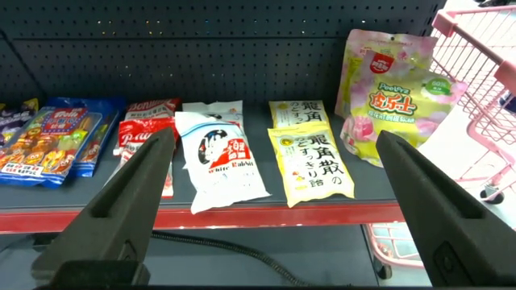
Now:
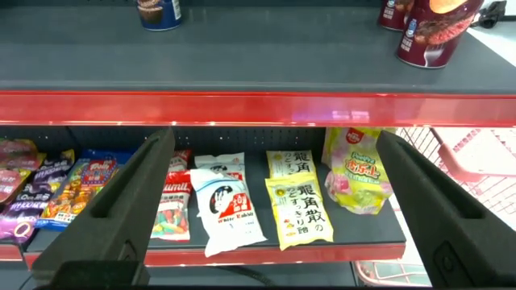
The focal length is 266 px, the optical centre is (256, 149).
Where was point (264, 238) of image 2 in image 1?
[267, 194]
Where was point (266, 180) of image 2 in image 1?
[269, 130]
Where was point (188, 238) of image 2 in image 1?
[171, 194]
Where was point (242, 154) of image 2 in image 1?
[240, 103]
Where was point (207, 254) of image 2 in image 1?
[194, 211]
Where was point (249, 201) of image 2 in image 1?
[248, 149]
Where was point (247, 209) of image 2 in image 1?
[246, 157]
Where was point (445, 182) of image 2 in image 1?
on the gripper
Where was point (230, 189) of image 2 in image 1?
[224, 134]
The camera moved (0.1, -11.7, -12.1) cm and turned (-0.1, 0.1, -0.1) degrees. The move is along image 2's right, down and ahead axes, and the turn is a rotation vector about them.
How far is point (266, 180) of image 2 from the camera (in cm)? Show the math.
Same point in image 1: (269, 130)
Lens distortion: small
With the camera's turn undone = (269, 130) rotated by (0.1, -0.1, 0.1) degrees = (269, 130)
Shift in y = 130 - 180 = -50 px
Pixels from centre = 130 - 149 = -19 px
Depth = (focal length · move down - pixels from centre · move ahead) / shift = (266 · (-11.7) - (-19) · (-12.1)) / (-50) = (-3112.2 - 229.9) / (-50) = -3342.1 / (-50) = 66.8 cm
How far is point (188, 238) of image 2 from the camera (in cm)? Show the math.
Same point in image 1: (171, 194)
Lens distortion: small
With the camera's turn undone = (171, 194) rotated by (0.1, -0.1, 0.1) degrees = (170, 193)
Shift in y = 193 - 238 = -45 px
Pixels from centre = 193 - 149 = 44 px
Depth = (focal length · move down - pixels from centre · move ahead) / shift = (266 · (-11.7) - 44 · (-12.1)) / (-45) = (-3112.2 - (-532.4)) / (-45) = -2579.8 / (-45) = 57.3 cm
